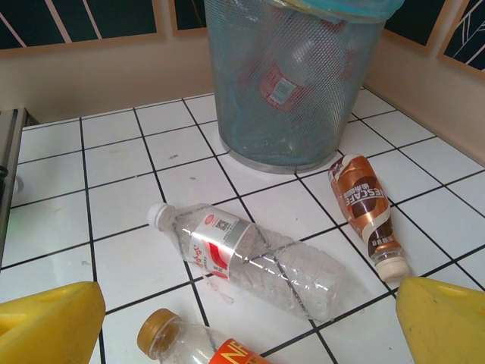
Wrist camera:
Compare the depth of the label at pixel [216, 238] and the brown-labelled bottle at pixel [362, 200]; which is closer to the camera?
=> The label
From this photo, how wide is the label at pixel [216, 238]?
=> 4.9cm
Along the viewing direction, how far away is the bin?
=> 33.8cm
